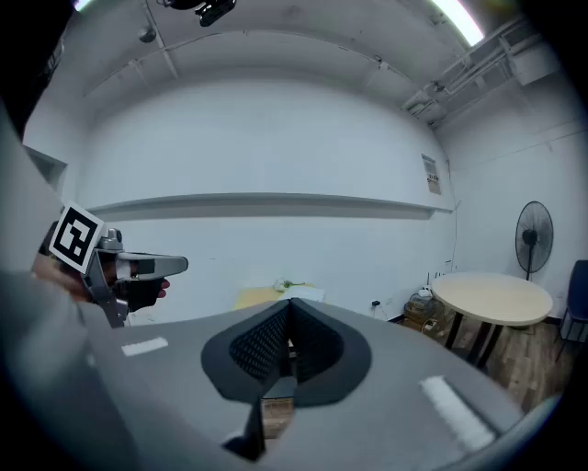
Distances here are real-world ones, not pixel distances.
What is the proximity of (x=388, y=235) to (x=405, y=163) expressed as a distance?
2.920 feet

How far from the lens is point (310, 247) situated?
1203mm

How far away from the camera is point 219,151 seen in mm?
898

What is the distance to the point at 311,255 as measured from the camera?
1.203 m

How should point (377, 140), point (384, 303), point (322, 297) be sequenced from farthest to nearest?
point (384, 303) → point (377, 140) → point (322, 297)

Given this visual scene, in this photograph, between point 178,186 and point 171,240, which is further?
point 171,240

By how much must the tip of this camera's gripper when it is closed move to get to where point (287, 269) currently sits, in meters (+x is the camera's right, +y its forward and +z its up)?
(-0.038, 1.055, -0.255)

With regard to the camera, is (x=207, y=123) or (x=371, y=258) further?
(x=371, y=258)

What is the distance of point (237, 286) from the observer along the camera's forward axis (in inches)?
42.82

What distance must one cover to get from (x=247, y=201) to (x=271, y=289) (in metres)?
0.751

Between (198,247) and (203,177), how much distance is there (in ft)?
1.890

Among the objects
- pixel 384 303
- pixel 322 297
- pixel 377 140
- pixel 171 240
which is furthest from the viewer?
pixel 384 303

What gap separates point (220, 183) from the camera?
91.0cm

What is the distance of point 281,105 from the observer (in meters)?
0.990

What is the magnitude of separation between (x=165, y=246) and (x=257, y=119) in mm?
1364

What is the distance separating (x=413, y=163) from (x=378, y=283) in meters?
1.524

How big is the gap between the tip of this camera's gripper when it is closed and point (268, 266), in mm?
1071

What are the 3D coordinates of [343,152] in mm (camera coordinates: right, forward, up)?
(453, 1096, 728)

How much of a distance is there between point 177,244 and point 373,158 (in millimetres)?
1981

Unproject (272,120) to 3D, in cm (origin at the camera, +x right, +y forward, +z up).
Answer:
(-16.8, 97.6, 96.1)

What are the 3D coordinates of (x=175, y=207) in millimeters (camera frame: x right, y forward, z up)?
(-1041, 1009, 235)

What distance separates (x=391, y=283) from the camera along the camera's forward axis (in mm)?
1360

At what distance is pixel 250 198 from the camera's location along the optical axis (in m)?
1.086

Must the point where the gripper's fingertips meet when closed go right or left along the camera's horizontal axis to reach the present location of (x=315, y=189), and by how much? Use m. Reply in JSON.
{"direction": "right", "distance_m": 0.188}

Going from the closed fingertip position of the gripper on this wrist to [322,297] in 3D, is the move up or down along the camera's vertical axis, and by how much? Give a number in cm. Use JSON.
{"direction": "down", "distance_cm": 34.5}

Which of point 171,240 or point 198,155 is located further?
point 171,240

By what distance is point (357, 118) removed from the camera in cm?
114.1
